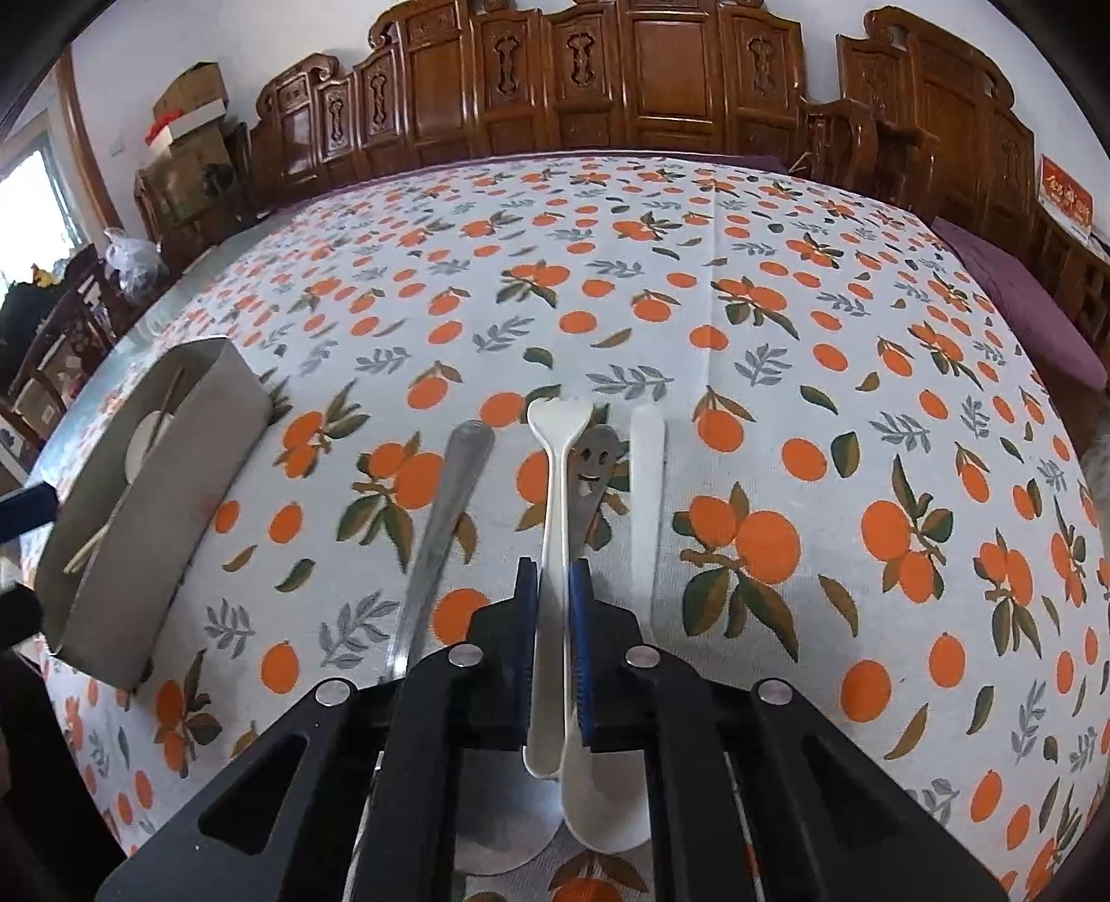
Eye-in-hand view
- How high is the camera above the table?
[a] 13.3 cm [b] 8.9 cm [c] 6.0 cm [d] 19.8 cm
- a
